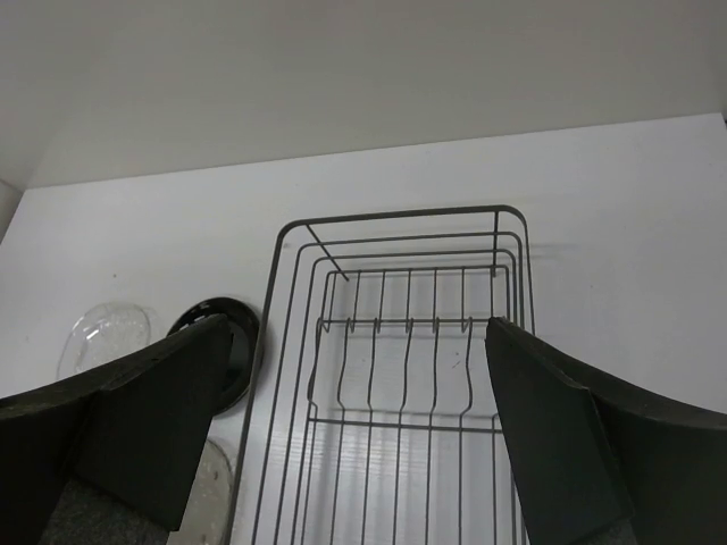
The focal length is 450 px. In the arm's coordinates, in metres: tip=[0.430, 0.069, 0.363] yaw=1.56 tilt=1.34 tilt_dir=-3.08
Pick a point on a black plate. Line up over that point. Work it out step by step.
Black plate: pixel (244, 341)
Going straight down, the gripper lands at: (470, 434)
Offset right in the picture: about -0.264 m
Offset up in the picture: about 0.116 m
Picture right, in the arm's axes = (cos(yaw), sin(yaw)) = (cos(1.56), sin(1.56)) = (0.011, 1.000)
Picture up, in the arm's axes = (-sin(yaw), cos(yaw)) = (-1.000, 0.011)
Move = offset right * picture right + offset up * picture up = -0.264 * (0.011, 1.000) + 0.116 * (-1.000, 0.011) = (-0.119, -0.263) m
Target = tip + move = (0.430, 0.069) + (-0.119, -0.263) = (0.311, -0.194) m
Distance to move = sqrt((-0.119)^2 + (-0.263)^2) = 0.289 m
Lined up to begin with (within 0.02 m)? 0.289 >= 0.02, so no
